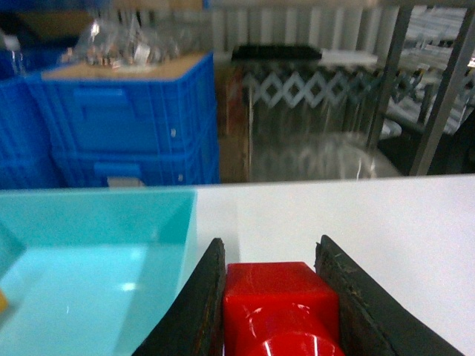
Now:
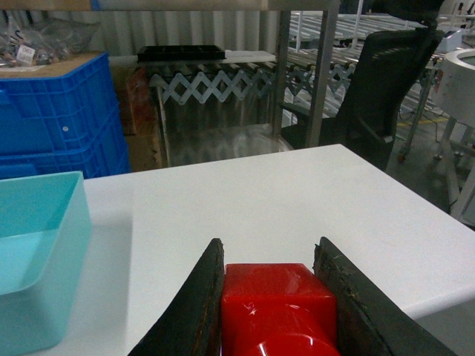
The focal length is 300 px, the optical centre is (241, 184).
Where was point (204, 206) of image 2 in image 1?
[317, 238]
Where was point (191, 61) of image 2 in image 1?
[285, 62]
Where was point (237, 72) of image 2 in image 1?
[333, 75]
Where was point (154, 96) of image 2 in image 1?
[245, 96]
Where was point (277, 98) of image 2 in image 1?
[380, 106]
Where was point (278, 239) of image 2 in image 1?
[418, 299]
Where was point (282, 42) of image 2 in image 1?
[395, 44]
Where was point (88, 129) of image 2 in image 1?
[193, 134]
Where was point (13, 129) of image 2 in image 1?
[126, 130]
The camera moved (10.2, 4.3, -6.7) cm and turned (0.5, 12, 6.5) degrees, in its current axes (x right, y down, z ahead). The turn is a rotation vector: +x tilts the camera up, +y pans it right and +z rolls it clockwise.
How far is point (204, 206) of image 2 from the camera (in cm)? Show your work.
Same point in image 1: (317, 238)
Lens distortion: small
Without the rotation = (317, 238) rotated by (-0.5, -12, -6.5) degrees = (258, 234)
Shift in x = 258 - 204 = 54 px
Pixels from centre = 258 - 241 = 17 px
Depth = (focal length * move right - pixels from centre * move ahead) / shift = (300 * 10.2 - 17 * (-6.7)) / 54 = (3060 - (-113.9)) / 54 = 3173.9 / 54 = 58.8 cm
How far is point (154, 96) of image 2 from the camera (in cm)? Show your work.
Same point in image 1: (245, 96)
Lens distortion: small
Without the rotation = (245, 96) rotated by (-0.5, -12, -6.5) degrees = (171, 101)
Shift in x = 171 - 154 = 17 px
Pixels from centre = 171 - 241 = -70 px
Depth = (focal length * move right - pixels from centre * move ahead) / shift = (300 * 10.2 - (-70) * (-6.7)) / 17 = (3060 - 469) / 17 = 2591 / 17 = 152.4 cm
